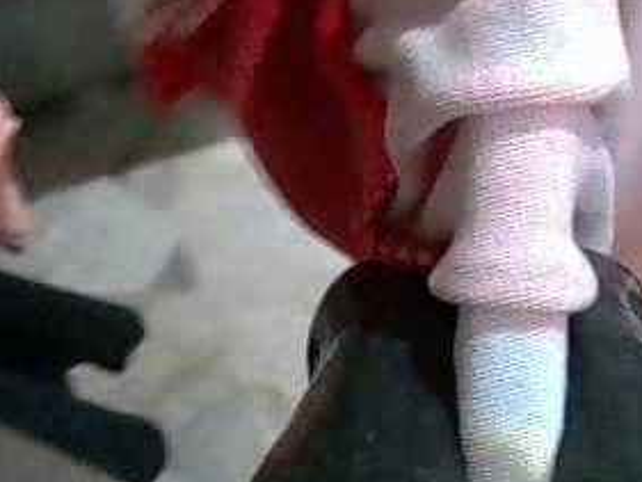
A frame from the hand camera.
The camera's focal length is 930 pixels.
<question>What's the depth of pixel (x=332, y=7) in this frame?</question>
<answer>9.4 cm.</answer>
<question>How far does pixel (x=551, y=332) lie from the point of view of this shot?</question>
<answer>6.5 cm.</answer>
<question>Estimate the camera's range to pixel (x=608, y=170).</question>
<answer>7.1 cm.</answer>
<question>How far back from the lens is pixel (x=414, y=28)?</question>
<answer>7.5 cm.</answer>
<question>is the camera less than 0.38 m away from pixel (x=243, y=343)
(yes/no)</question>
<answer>No.</answer>
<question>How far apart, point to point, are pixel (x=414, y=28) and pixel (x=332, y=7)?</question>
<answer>2.1 cm.</answer>
